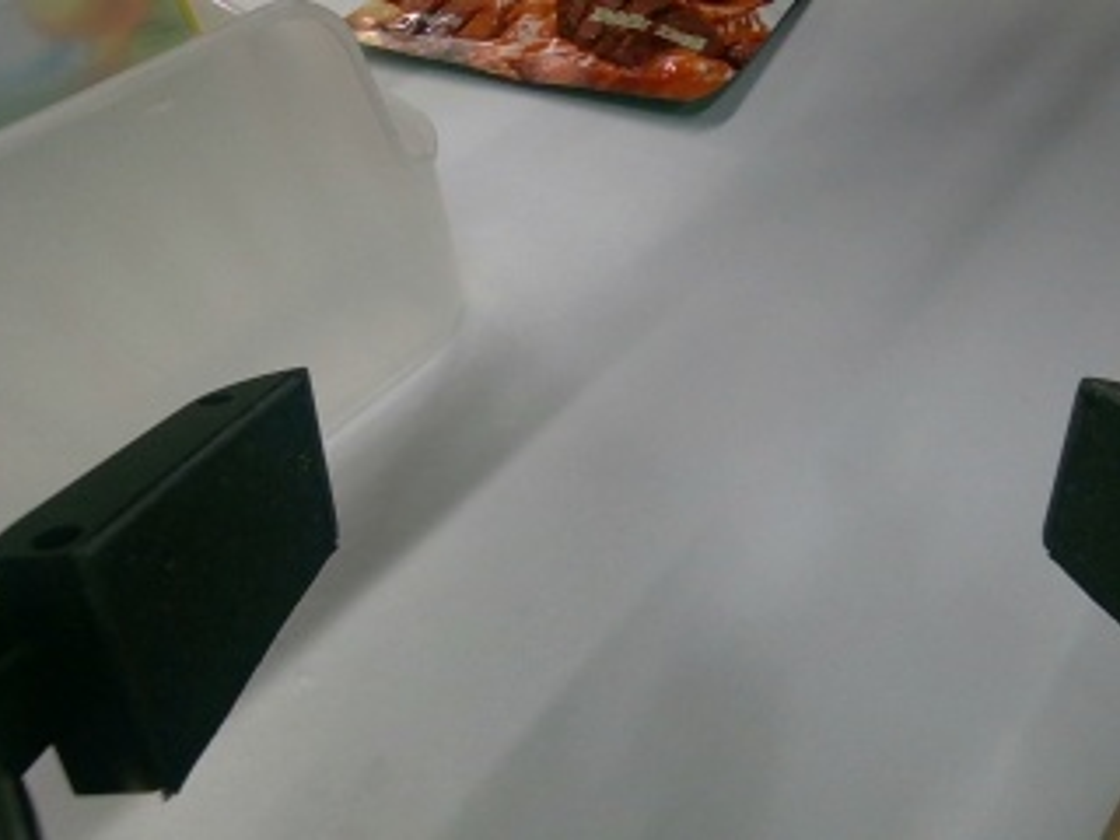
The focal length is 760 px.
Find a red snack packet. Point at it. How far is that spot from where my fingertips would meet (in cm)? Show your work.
Where the fingertips would meet: at (705, 433), depth ≈ 11.2 cm
Red snack packet: at (638, 47), depth ≈ 25.5 cm
Forward = object depth - fingertip depth = 25.5 - 11.2 = 14.3 cm
Right of the fingertips ≈ -0.9 cm
Down from the fingertips ≈ -12.8 cm
Distance = √(forward² + right² + down²) = √(14.3² + (-0.9)² + (-12.8)²) = 19.2 cm
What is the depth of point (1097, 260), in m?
0.192
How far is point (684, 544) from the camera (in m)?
0.157
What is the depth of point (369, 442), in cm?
18.1
